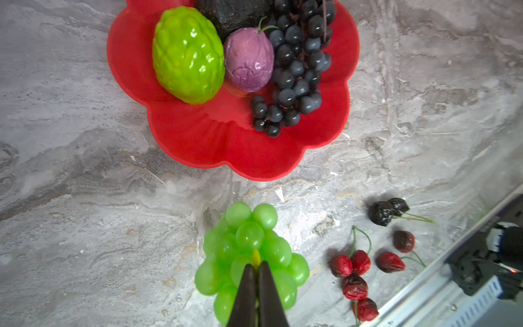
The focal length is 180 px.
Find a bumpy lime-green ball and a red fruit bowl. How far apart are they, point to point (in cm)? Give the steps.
Bumpy lime-green ball: at (188, 47), depth ≈ 15.4 cm
Red fruit bowl: at (206, 135), depth ≈ 21.3 cm
Offset in the image plane ≈ 6.0 cm
Depth offset = 21.3 - 15.4 = 5.9 cm
Distance = sqrt(offset in the image plane^2 + depth offset^2) = sqrt(6.0^2 + 5.9^2) = 8.4 cm
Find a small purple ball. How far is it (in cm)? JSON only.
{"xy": [248, 47], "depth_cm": 18.2}
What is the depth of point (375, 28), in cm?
27.2
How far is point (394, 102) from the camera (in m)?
0.279
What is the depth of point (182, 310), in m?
0.225
